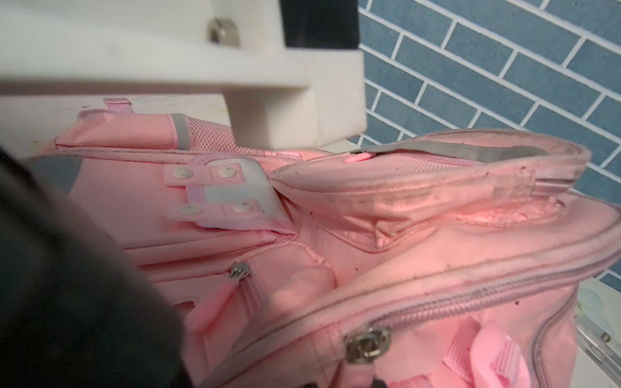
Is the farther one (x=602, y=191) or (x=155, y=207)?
(x=602, y=191)

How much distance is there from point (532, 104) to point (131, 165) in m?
0.500

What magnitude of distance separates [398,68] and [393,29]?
5.2cm

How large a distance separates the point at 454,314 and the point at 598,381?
14.69 inches

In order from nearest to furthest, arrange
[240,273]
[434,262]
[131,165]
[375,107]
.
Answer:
1. [434,262]
2. [240,273]
3. [131,165]
4. [375,107]

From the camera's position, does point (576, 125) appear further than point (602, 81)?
Yes

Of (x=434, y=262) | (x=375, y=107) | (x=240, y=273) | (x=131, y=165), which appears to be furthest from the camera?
(x=375, y=107)

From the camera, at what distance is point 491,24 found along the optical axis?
1.368 feet

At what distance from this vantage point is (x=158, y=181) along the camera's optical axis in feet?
0.750

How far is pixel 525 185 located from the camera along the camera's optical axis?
0.400ft

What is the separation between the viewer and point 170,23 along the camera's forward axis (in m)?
0.064

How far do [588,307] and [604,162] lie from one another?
0.198 meters

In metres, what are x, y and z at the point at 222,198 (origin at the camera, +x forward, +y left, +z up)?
(0.220, 0.060, -0.005)

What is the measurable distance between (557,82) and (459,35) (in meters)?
0.146

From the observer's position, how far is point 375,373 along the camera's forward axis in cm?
8.3

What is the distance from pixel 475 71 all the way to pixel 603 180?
24.3cm

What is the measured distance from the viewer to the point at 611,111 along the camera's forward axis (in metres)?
0.386

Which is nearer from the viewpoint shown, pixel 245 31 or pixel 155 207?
pixel 245 31

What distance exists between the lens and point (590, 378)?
29.0 centimetres

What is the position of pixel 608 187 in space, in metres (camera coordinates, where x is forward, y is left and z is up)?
(0.417, -0.445, 0.009)

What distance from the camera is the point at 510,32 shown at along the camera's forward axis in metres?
0.410

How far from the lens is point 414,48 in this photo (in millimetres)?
474

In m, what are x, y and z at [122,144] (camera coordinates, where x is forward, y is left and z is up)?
(0.263, 0.147, 0.034)
